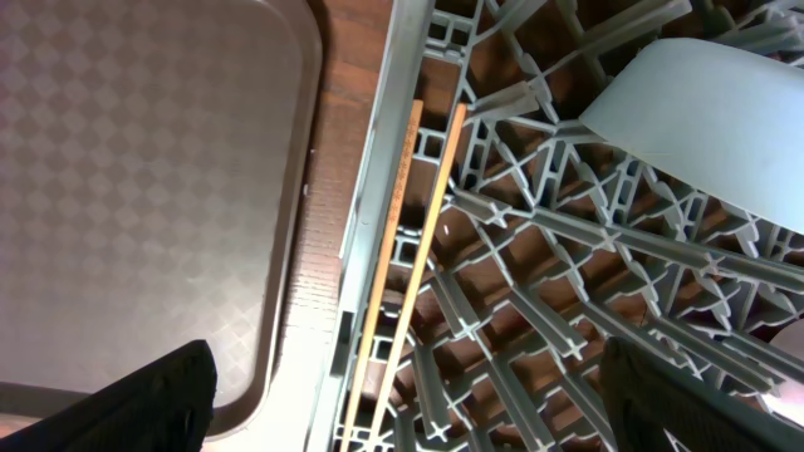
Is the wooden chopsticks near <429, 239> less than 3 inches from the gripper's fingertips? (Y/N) N.
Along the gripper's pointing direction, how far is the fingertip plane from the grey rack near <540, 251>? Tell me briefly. 6.8 inches or so.
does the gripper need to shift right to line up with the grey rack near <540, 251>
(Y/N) Y.
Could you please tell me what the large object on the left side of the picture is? A dark tray with a checkered surface
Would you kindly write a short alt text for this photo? Two wooden sticks and a pale, smooth dish rest in a grey rack beside a dark tray.
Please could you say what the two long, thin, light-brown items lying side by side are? They look like a pair of wooden chopsticks.
